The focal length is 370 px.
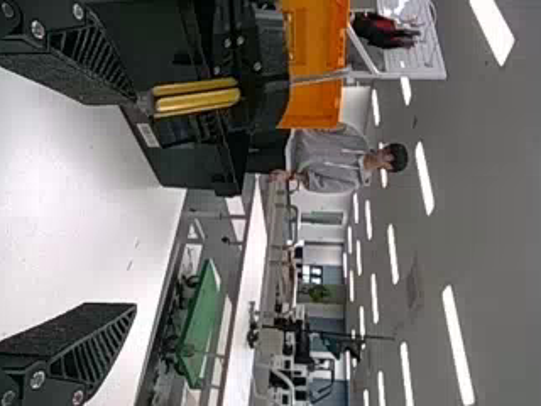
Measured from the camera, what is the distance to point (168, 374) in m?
2.754

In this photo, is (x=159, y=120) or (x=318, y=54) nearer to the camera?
(x=159, y=120)

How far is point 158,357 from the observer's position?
253.3 centimetres

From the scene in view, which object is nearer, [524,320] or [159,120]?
[159,120]

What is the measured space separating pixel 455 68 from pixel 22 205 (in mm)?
5321

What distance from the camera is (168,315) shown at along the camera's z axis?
269.4cm

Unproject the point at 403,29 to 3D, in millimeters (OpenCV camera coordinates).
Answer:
(450, -589, 1240)

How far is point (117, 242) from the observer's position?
20.64 inches

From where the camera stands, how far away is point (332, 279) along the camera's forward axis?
11.574 m

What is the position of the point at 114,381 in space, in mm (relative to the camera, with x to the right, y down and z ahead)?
(-224, 255, 521)

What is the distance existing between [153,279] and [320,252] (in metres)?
11.127

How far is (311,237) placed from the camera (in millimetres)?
11517

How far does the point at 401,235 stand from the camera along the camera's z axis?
6.838 meters

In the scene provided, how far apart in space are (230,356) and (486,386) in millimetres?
3307

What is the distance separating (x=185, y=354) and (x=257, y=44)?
2.504 m

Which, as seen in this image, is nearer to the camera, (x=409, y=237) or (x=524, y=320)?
(x=524, y=320)

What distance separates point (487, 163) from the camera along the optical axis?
370.4cm
